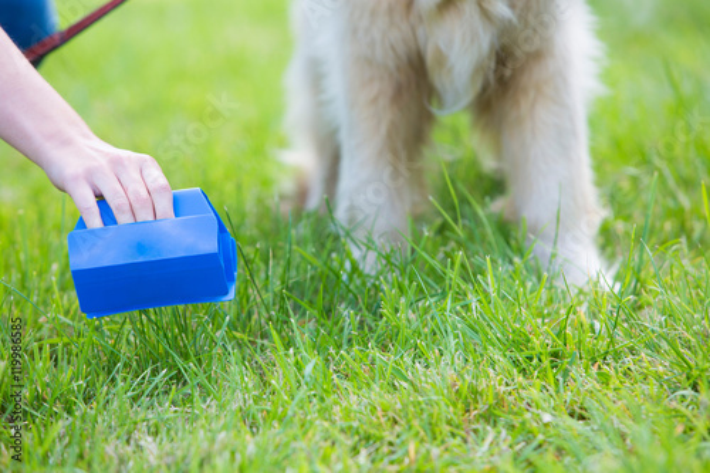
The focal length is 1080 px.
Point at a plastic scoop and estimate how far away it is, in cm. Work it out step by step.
Pixel: (154, 259)
Edge pixels: (71, 273), (236, 246)
Span in pixels = sqrt((236 - 71)**2 + (273 - 246)**2) = 167 px
Actual span ~ 14.0 cm
Depth = focal length * actual span / span in pixels = 1080 * 14.0 / 167 = 90.5 cm
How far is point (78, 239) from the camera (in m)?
0.910
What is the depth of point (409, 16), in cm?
113.6
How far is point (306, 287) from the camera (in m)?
1.142
